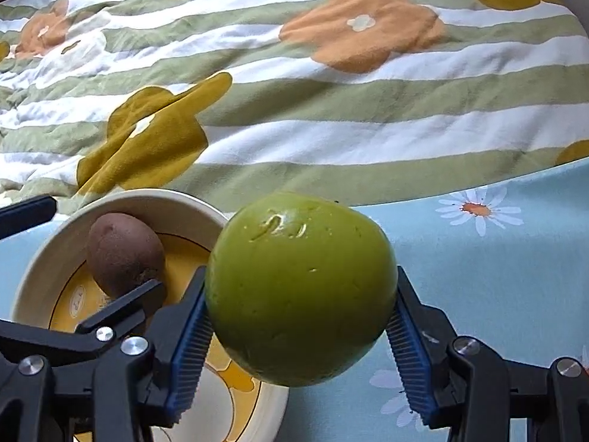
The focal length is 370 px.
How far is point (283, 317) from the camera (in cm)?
8.2
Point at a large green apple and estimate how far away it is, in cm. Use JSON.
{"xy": [301, 271], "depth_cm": 8.3}
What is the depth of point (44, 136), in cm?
61.6
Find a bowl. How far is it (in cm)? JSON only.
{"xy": [222, 438], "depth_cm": 15.9}
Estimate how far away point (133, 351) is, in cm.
7.2
